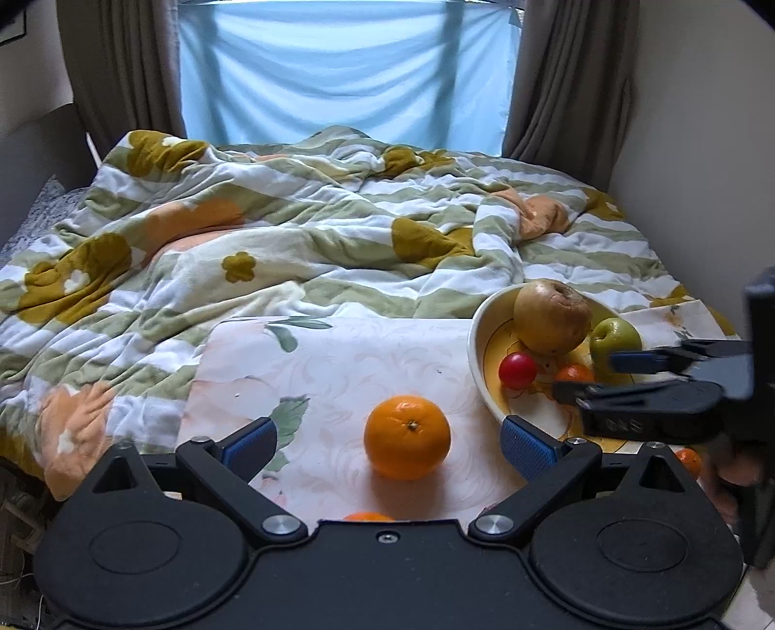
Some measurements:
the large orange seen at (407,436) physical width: 6 centimetres
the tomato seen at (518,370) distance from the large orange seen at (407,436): 11 centimetres
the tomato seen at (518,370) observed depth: 27 centimetres
